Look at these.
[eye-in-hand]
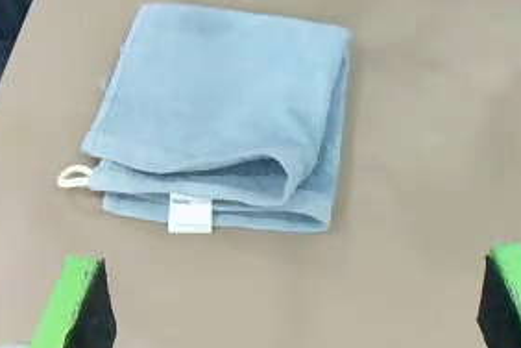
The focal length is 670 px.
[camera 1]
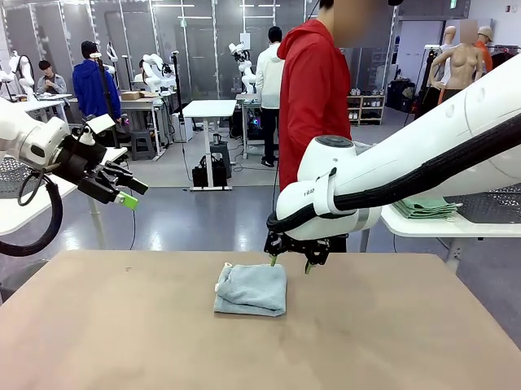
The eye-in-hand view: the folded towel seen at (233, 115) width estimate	19.3 cm
